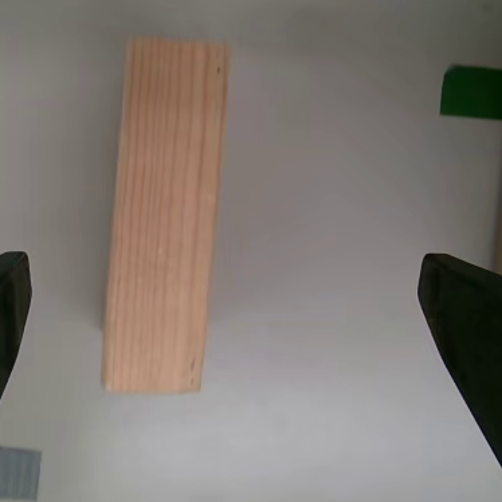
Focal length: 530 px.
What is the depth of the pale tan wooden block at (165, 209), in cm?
18.4
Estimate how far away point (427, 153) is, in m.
0.26
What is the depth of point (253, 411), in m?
0.25
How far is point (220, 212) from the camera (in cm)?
24.7
